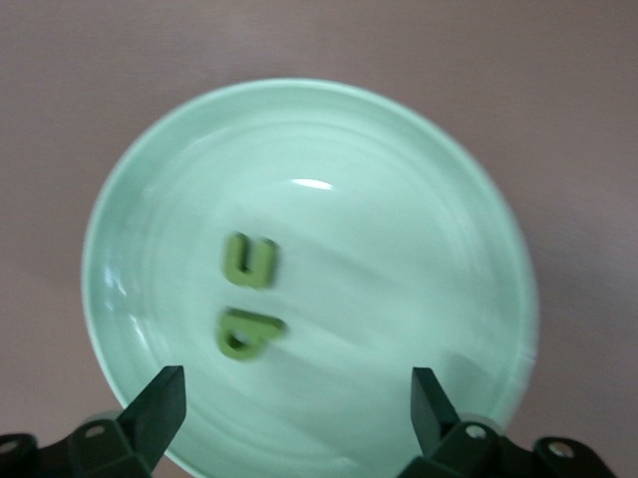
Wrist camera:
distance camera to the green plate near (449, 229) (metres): 0.17
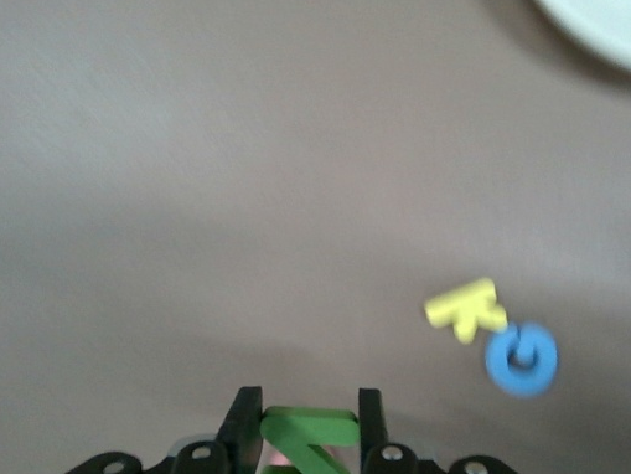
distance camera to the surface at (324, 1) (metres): 0.24
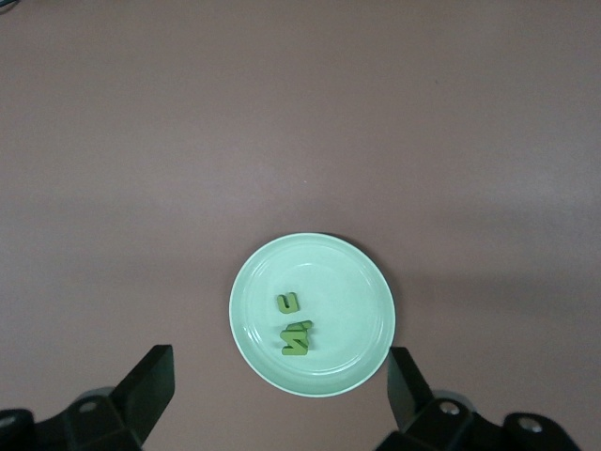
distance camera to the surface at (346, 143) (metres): 0.44
